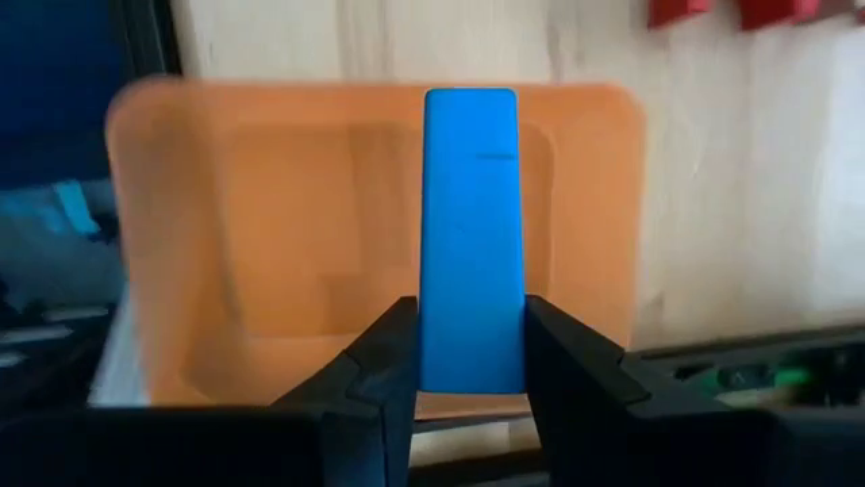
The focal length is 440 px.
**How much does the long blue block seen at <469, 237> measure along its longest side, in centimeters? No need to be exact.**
7 cm.

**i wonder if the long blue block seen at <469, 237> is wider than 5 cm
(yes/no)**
No.

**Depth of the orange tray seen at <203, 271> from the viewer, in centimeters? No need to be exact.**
20 cm.

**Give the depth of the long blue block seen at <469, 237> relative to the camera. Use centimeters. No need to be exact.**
10 cm.

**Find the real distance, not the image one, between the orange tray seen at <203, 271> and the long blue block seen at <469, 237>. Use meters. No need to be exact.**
0.15 m.

